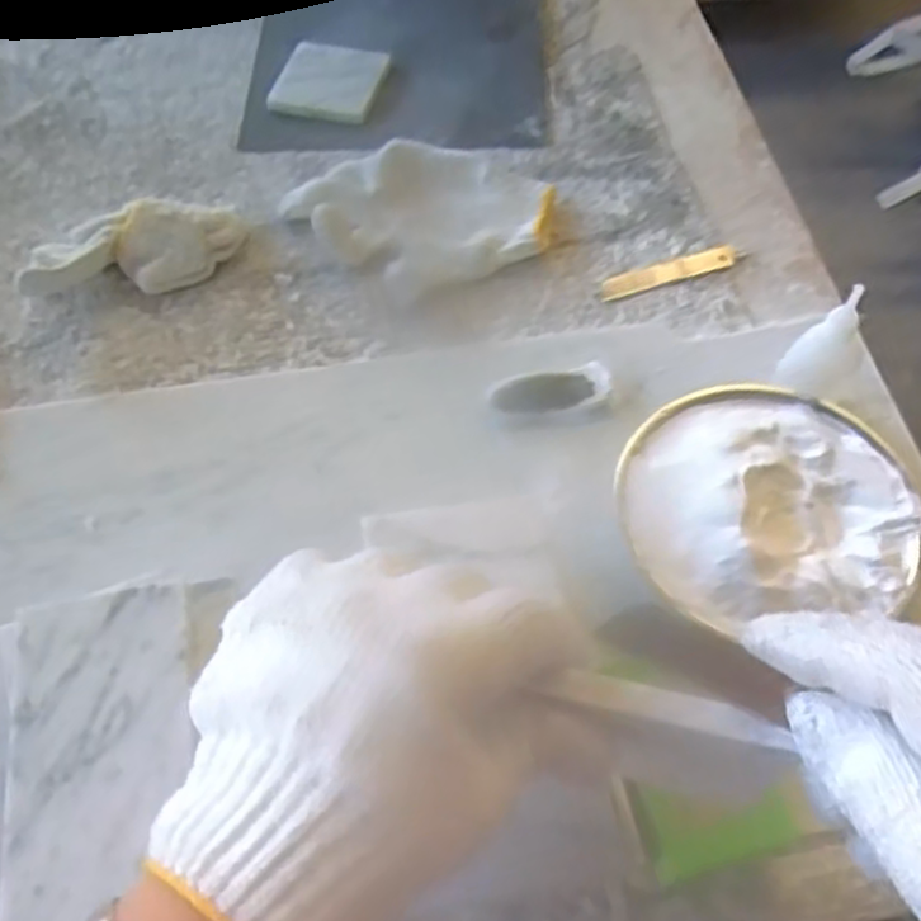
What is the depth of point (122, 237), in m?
0.569
